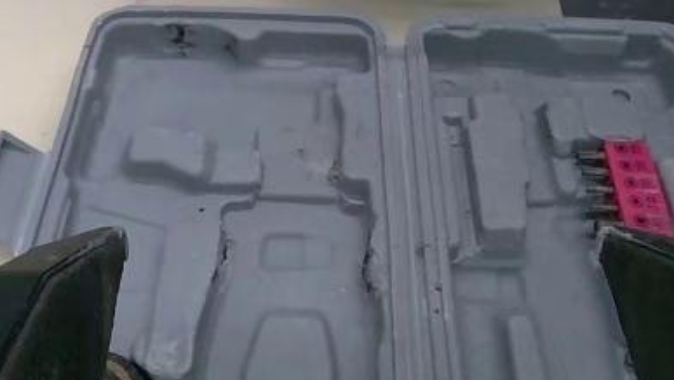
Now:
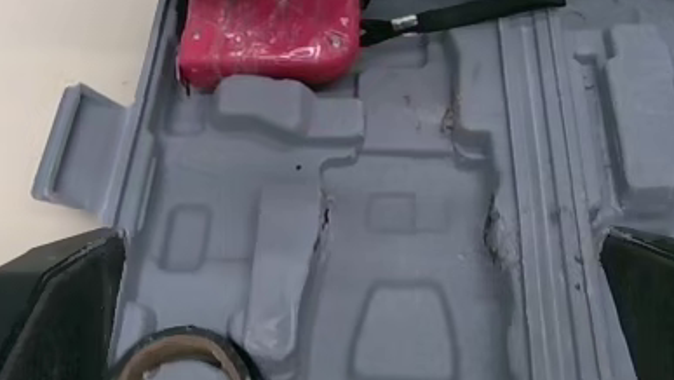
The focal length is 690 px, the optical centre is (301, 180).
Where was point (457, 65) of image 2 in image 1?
[343, 123]
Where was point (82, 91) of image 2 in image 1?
[4, 137]
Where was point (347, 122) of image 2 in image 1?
[246, 171]
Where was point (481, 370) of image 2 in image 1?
out of view
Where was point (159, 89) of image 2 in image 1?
[76, 138]
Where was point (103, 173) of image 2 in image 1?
[20, 212]
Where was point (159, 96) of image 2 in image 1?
[76, 144]
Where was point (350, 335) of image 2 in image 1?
[243, 358]
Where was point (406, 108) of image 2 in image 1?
[299, 160]
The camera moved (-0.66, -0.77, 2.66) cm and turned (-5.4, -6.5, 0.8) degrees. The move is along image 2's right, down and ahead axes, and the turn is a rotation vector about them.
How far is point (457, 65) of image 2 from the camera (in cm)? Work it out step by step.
In image 1: (343, 123)
Lens distortion: small
Without the rotation = (343, 123) rotated by (5.4, 6.5, -0.8) degrees = (422, 54)
Disparity in x = 422 - 457 = -35 px
Pixels from centre = 422 - 301 = 121 px
Depth = (focal length * move right - pixels from centre * move ahead) / disparity = (690 * (-0.66) - 121 * 2.66) / (-35) = (-455.4 - 321.86) / (-35) = -777.26 / (-35) = 22.2 cm
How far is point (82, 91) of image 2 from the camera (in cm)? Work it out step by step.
In image 1: (4, 137)
Lens distortion: small
Without the rotation = (4, 137) rotated by (5.4, 6.5, -0.8) degrees = (89, 78)
Disparity in y = 78 - 91 = -13 px
Pixels from centre = 78 - 180 = -102 px
Depth = (focal length * move down - pixels from centre * move ahead) / disparity = (690 * (-0.77) - (-102) * 2.66) / (-13) = (-531.3 - (-271.32)) / (-13) = -259.98 / (-13) = 20.0 cm
